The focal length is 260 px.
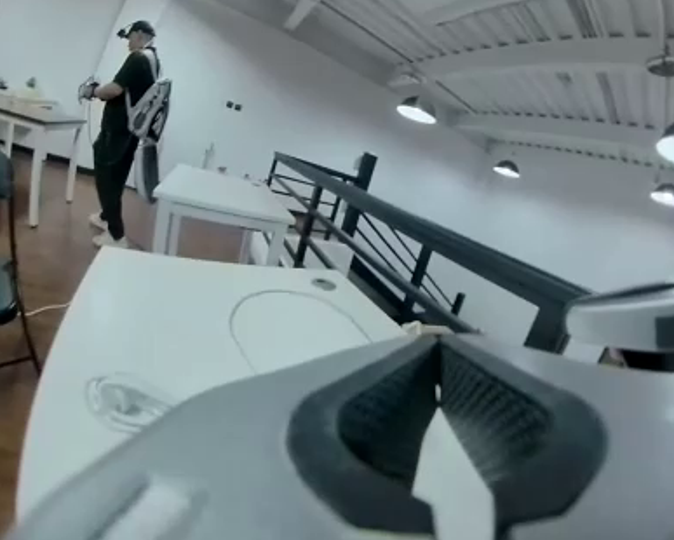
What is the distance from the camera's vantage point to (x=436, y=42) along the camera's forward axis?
85.41 inches

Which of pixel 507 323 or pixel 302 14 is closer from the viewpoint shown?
pixel 302 14

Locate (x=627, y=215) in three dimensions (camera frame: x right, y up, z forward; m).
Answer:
(4.555, 0.609, 2.476)

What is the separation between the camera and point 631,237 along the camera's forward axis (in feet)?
8.105

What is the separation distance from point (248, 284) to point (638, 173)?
541.3 cm

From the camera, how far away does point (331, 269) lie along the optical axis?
126.7 cm

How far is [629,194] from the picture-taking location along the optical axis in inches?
94.73

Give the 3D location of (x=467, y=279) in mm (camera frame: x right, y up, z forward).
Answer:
(2191, -239, 4163)

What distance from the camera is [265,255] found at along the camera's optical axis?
2.159m

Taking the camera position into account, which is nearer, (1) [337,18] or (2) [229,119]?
(1) [337,18]

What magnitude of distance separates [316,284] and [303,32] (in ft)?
12.636

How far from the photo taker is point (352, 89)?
3384 mm

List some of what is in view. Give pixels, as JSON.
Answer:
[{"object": "person", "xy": [121, 107]}]

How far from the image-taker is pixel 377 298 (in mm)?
3479

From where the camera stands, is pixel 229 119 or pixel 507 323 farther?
pixel 507 323

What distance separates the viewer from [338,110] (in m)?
3.484

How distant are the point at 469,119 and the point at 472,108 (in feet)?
0.732

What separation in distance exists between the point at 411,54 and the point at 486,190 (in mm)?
3273
